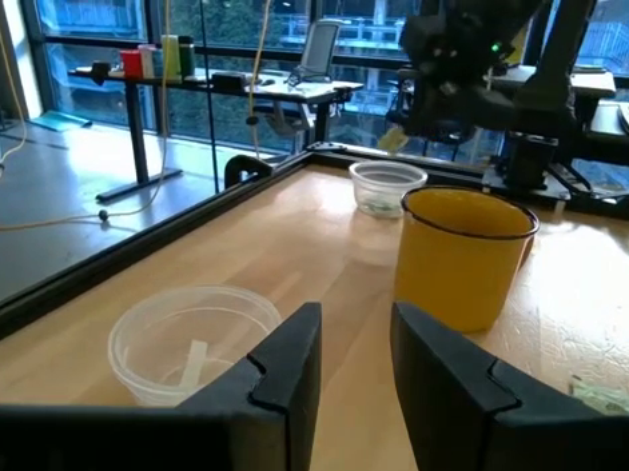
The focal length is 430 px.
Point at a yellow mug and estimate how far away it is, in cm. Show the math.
Pixel: (457, 287)
Edges: (403, 230), (511, 278)
Size in pixels = √((511 - 403)² + (278 - 230)²) = 118 px
True size ≈ 9.5 cm
Depth = focal length × true size / size in pixels = 430 × 9.5 / 118 = 34.6 cm
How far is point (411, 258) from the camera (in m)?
0.36
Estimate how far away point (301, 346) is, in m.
0.08
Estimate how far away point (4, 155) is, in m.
3.44
